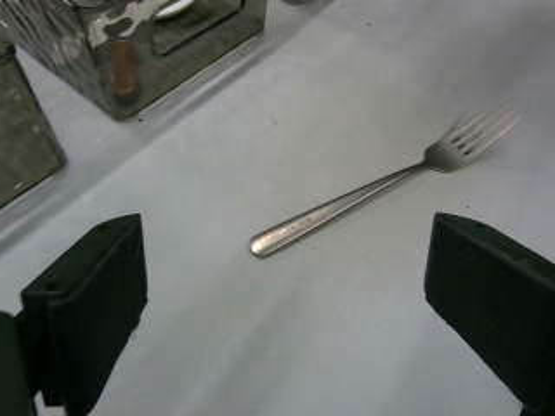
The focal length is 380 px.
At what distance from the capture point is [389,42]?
0.318 meters

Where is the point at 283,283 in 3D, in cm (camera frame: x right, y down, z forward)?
(0.3, 3.9, 19.7)

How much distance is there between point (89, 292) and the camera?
2.65 inches

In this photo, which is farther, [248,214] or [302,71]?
[302,71]

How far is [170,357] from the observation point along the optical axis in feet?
0.560

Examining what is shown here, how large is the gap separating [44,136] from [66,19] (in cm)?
6.2

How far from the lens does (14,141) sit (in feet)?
0.581

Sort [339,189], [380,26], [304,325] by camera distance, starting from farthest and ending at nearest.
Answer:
[380,26], [339,189], [304,325]

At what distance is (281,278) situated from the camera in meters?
0.198

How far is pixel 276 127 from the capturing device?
0.253 meters

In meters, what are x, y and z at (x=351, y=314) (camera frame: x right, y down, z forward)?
(0.037, 0.054, 0.193)

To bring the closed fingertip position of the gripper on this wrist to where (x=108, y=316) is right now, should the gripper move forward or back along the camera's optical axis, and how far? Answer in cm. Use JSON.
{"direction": "back", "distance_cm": 3.9}

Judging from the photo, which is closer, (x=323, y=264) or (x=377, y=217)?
(x=323, y=264)

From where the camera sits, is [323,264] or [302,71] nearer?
[323,264]

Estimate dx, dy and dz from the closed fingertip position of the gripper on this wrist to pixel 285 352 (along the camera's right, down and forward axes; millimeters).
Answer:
(0, 61, 65)

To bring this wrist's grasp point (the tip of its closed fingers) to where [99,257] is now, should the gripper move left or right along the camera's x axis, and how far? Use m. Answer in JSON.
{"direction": "left", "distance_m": 0.039}

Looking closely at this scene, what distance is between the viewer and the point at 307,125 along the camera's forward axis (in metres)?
0.257

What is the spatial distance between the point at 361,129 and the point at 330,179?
0.051 meters

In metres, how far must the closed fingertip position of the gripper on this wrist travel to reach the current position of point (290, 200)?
0.111

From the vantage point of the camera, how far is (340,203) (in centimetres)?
22.7

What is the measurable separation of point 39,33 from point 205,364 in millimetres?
222

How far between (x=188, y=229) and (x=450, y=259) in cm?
14.6

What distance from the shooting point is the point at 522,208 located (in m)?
0.243

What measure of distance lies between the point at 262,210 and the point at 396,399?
0.379 ft

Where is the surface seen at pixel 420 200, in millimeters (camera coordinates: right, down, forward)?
(88, -5, 236)

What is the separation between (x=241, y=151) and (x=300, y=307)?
4.12 inches

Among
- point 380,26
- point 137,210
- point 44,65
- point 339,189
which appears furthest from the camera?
point 380,26
